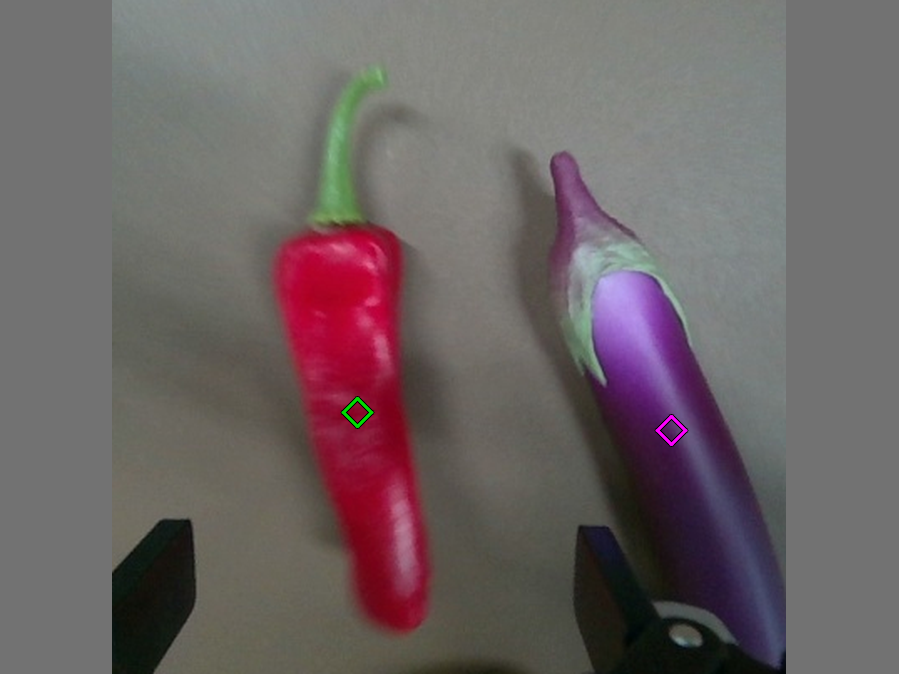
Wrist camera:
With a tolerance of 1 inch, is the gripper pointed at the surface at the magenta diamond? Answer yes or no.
No.
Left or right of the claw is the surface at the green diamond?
Left.
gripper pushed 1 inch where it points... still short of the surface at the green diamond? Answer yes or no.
Yes.
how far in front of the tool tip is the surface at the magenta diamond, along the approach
About 1.3 inches.
